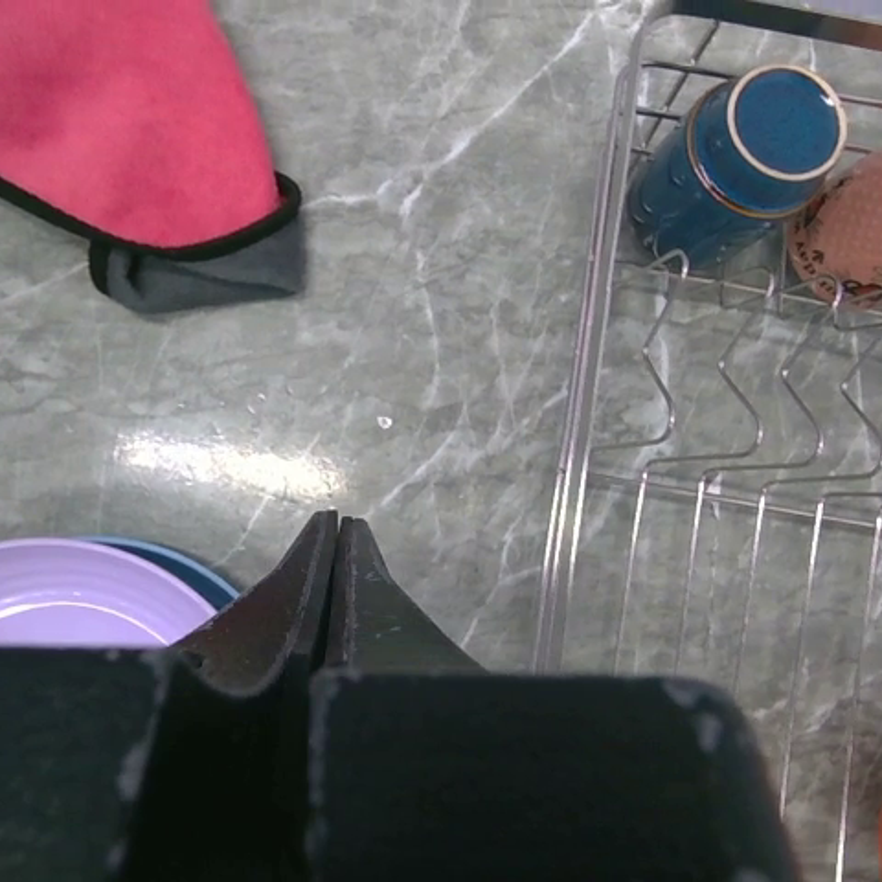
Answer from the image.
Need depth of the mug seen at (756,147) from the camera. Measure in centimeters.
28.2 cm
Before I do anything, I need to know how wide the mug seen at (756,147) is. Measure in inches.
2.3 in
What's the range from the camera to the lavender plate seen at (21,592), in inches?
12.2 in
